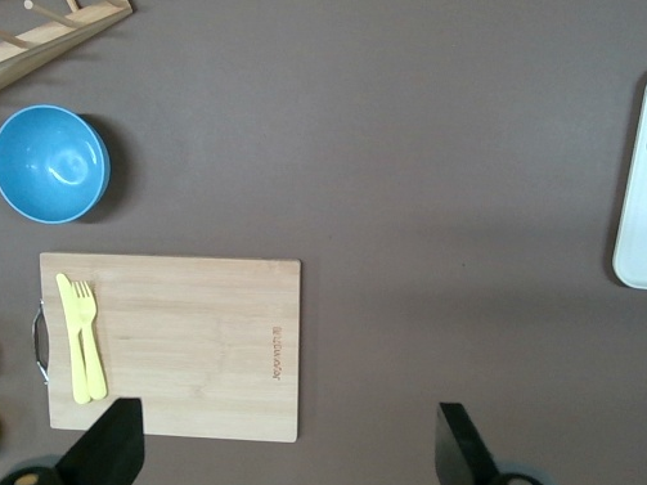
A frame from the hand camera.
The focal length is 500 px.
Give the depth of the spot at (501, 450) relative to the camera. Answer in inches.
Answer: about 25.4 inches
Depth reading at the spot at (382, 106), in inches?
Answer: about 23.4 inches
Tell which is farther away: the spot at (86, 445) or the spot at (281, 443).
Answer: the spot at (281, 443)
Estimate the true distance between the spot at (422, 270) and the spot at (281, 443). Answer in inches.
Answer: about 11.5 inches
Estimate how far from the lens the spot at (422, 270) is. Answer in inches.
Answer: about 24.4 inches
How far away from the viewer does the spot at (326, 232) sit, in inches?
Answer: about 24.3 inches
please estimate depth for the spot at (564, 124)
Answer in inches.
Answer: about 23.2 inches
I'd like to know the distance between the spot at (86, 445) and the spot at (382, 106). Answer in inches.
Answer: about 21.0 inches
